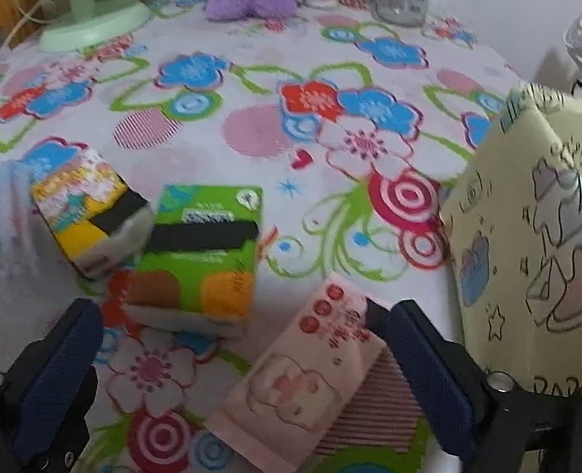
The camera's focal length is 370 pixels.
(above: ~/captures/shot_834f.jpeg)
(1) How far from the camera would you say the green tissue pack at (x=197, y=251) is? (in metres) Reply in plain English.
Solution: The estimated depth of the green tissue pack at (x=197, y=251) from the camera is 0.158 m.
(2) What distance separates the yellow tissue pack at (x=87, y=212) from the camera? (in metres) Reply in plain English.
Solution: The distance between the camera and the yellow tissue pack at (x=87, y=212) comes out to 0.170 m.
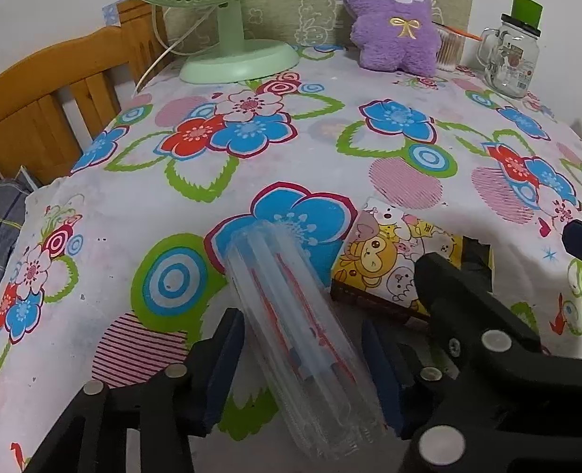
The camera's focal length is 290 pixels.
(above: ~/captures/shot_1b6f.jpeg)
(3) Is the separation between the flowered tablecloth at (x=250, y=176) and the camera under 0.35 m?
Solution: yes
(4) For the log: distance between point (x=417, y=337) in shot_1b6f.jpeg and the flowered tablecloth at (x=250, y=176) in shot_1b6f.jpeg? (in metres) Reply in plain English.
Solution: Going straight from point (x=417, y=337) in shot_1b6f.jpeg to the flowered tablecloth at (x=250, y=176) in shot_1b6f.jpeg covers 0.146 m.
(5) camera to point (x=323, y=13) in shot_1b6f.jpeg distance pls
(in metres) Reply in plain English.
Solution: The camera sees point (x=323, y=13) in shot_1b6f.jpeg at a depth of 0.390 m.
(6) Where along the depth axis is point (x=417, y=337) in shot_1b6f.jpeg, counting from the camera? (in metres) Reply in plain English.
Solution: Seen from the camera, point (x=417, y=337) in shot_1b6f.jpeg lies at a depth of 0.120 m.
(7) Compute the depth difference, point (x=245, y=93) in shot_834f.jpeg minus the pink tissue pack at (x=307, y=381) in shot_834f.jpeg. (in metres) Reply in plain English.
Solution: The depth gap between the pink tissue pack at (x=307, y=381) in shot_834f.jpeg and the farther point (x=245, y=93) in shot_834f.jpeg is 0.150 m.
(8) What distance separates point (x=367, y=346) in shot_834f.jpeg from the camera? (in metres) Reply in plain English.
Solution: The distance from the camera to point (x=367, y=346) in shot_834f.jpeg is 0.152 m.
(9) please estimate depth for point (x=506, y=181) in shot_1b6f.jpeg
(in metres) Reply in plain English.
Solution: Along the camera's viewing axis, point (x=506, y=181) in shot_1b6f.jpeg is 0.194 m out.
